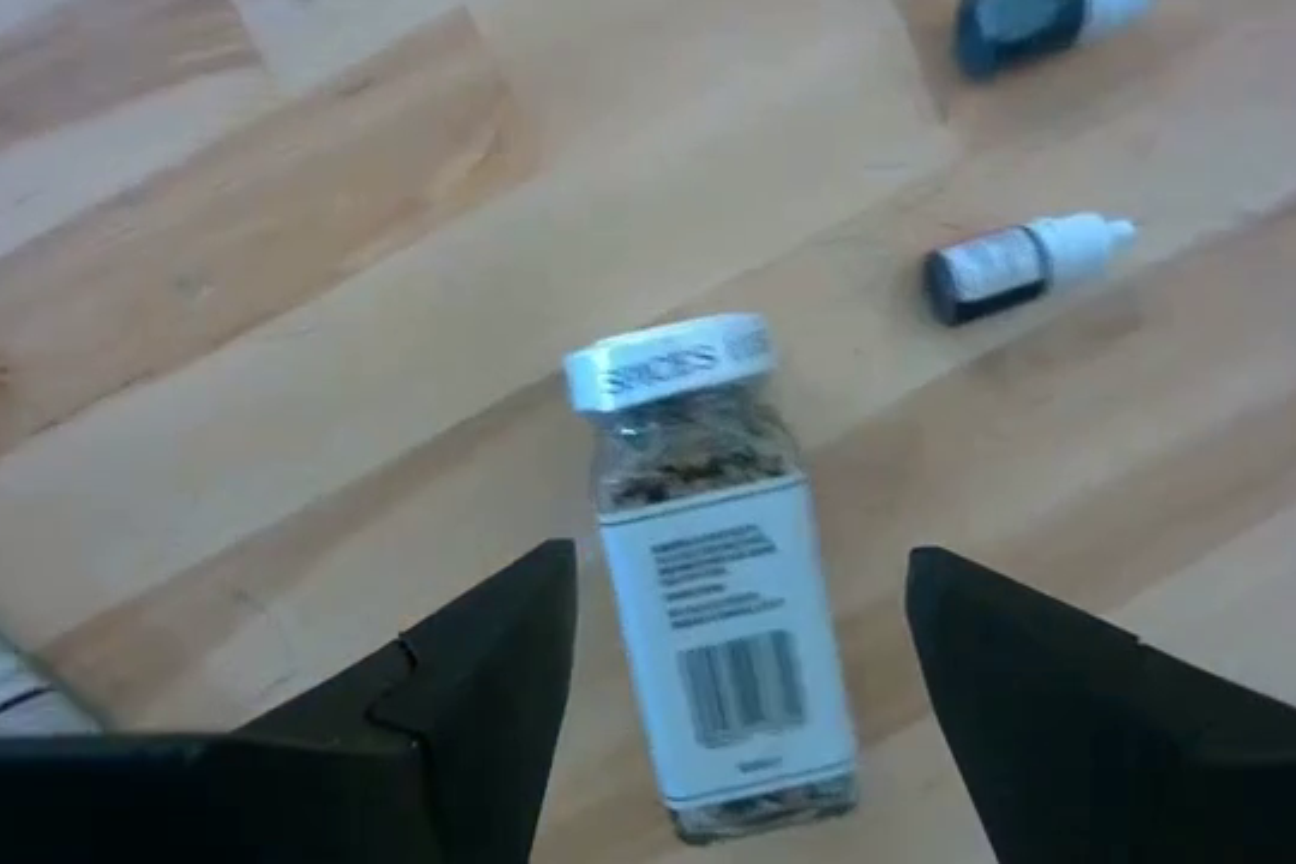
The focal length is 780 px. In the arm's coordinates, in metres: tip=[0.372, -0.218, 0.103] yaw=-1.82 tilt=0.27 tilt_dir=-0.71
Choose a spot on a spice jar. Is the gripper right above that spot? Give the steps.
Spice jar: at (704, 598)
Going straight down, the gripper lands at: (699, 511)
Gap right in the picture ≈ 0.001 m
Gap up in the picture ≈ -0.017 m
Picture right, in the arm's axes = (cos(yaw), sin(yaw)) = (cos(-1.82), sin(-1.82)) = (-0.247, -0.969)
Picture up, in the arm's axes = (-sin(yaw), cos(yaw)) = (0.969, -0.247)
Move = gap right · picture right + gap up · picture up = 0.001 · (-0.247, -0.969) + (-0.017) · (0.969, -0.247) = (-0.017, 0.003) m
Goal = tip + move = (0.372, -0.218) + (-0.017, 0.003) = (0.355, -0.215) m
Distance to move = √((-0.017)² + 0.003²) = 0.017 m
Lined up (within 0.02 m)? 0.017 < 0.02, so yes
